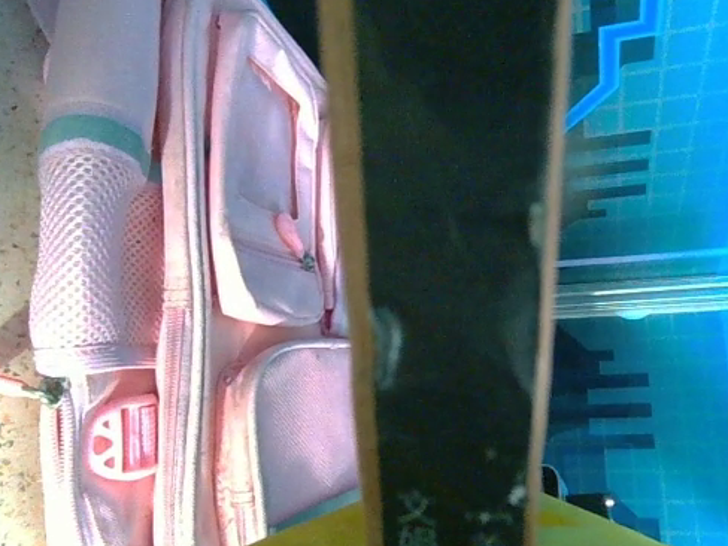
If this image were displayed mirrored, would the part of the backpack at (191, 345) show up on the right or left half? right
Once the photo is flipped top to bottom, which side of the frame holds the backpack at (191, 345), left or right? left
